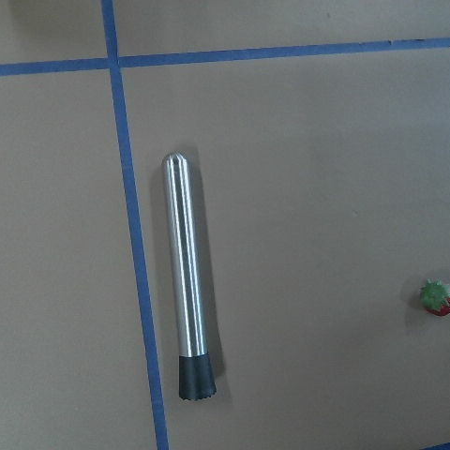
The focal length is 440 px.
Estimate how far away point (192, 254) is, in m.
0.38
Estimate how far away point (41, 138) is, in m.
0.37
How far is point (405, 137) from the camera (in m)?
0.43
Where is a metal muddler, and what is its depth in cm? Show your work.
Position in the image: (196, 377)
Opposite edges: (180, 154), (197, 398)
Size in pixels = √((197 - 180)² + (398 - 154)²) = 245 px
Real size ≈ 20.7 cm
Distance from the camera = focal length · real size / size in pixels = 440 · 20.7 / 245 = 37.2 cm
